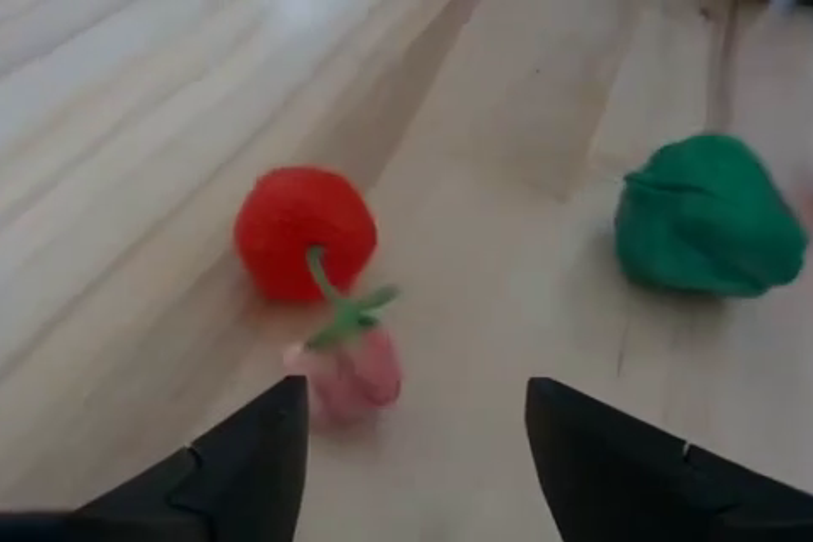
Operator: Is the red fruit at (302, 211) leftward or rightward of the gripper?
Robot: left
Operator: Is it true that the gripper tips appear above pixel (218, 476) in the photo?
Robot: yes
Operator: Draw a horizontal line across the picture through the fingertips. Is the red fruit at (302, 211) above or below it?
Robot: above
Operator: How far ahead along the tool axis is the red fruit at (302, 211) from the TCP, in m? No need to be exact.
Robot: 0.05
